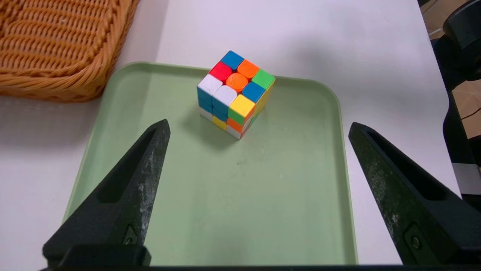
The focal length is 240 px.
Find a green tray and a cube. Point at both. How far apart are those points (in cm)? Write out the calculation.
Green tray: pixel (253, 204), depth ≈ 24.4 cm
Cube: pixel (234, 87), depth ≈ 22.9 cm
Offset in the image plane ≈ 11.6 cm
Depth offset = 24.4 − 22.9 = 1.5 cm
Straight-line distance = √(offset in the image plane² + depth offset²) = √(11.6² + 1.5²) = 11.7 cm
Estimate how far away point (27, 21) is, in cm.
29.0
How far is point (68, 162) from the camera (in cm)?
24.4
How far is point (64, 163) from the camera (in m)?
0.243
